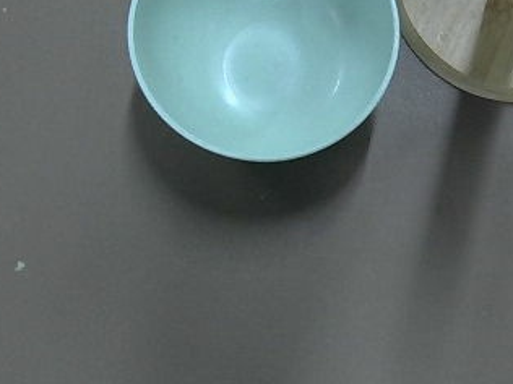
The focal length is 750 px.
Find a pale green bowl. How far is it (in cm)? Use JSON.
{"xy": [262, 21], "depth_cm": 41.9}
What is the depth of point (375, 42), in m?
0.39
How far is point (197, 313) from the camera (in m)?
0.41
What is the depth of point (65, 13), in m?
0.43
